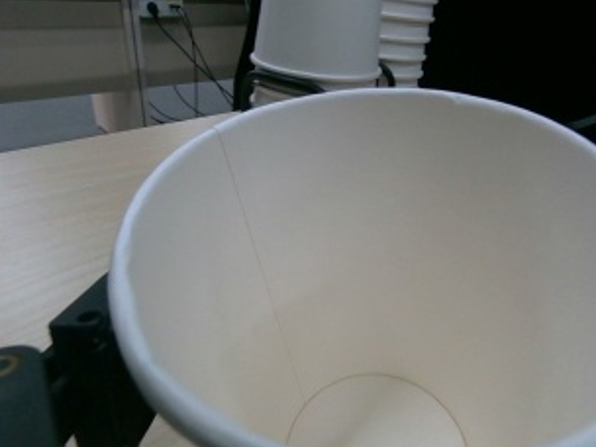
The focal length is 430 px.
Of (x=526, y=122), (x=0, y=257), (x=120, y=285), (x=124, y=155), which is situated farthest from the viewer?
(x=124, y=155)

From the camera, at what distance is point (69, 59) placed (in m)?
1.495

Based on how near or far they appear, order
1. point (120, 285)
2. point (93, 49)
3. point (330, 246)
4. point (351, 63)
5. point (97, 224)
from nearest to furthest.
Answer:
point (120, 285) < point (330, 246) < point (351, 63) < point (97, 224) < point (93, 49)

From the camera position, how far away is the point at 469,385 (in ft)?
0.440

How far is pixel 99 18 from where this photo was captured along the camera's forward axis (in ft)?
4.857

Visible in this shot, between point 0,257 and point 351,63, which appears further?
point 0,257

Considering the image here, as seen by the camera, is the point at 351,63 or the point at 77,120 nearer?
the point at 351,63

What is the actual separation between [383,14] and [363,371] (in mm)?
254

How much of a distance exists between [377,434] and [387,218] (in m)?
0.077

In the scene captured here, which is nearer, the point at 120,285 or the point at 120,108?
the point at 120,285

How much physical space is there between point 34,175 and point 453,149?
40.9 cm

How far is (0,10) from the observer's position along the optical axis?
1330 millimetres

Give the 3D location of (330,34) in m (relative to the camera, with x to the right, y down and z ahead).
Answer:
(0.019, -0.111, 0.248)

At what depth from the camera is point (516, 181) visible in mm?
95

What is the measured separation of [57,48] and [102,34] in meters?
0.150

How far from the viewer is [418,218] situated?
0.127 m

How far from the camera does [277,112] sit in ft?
0.360

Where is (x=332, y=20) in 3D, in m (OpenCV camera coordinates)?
(0.020, -0.118, 0.245)

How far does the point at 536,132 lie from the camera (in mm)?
90

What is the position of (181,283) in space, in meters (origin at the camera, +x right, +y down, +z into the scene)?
(-0.023, 0.012, 0.088)

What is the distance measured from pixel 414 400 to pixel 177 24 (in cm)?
174.4

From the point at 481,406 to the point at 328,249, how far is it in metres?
0.068

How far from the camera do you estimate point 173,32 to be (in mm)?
1627
